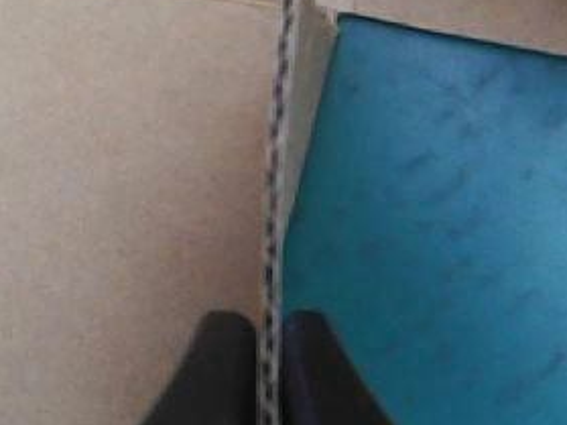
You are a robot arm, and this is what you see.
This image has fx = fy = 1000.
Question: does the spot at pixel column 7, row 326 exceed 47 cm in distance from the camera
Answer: Nope

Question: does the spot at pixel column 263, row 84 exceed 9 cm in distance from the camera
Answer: Yep

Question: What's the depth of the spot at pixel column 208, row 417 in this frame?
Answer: Maybe 9.4 cm.

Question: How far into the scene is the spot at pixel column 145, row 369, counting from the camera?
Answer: Its depth is about 19.0 cm.

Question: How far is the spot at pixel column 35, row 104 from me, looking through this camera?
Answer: About 19.3 cm.

